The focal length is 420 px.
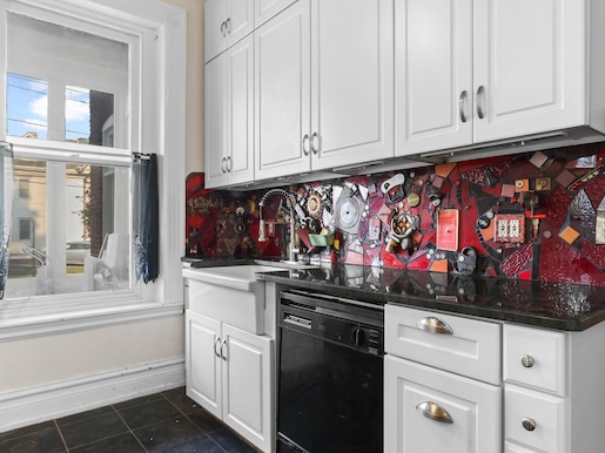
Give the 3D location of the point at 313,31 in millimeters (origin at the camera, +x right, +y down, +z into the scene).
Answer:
(54, -968, 2081)

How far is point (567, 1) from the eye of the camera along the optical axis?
1.20 metres

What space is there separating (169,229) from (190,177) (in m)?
0.40

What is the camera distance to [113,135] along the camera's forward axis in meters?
2.87

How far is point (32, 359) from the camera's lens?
2.48 meters

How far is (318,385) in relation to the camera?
165 cm

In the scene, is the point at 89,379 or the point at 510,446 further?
the point at 89,379

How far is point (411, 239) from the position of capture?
81.7 inches

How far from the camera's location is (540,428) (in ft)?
3.32

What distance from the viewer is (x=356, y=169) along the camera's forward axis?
2122mm

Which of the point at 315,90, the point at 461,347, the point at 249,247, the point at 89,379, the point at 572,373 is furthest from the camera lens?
the point at 249,247

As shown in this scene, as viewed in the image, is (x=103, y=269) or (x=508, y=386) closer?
(x=508, y=386)

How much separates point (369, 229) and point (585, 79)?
1.28 m

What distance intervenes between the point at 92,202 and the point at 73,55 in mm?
929

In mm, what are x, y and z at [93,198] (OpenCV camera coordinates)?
(-1354, -179, 2789)

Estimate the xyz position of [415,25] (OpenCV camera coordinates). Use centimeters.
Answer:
(44, -79, 163)

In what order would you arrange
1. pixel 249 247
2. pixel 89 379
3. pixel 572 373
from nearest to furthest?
pixel 572 373 → pixel 89 379 → pixel 249 247

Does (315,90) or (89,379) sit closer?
(315,90)

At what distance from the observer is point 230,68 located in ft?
9.03

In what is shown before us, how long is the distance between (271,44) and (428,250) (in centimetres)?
143

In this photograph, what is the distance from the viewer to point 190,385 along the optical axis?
2592 millimetres

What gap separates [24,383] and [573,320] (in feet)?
9.07

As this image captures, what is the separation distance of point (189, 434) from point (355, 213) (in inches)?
58.8
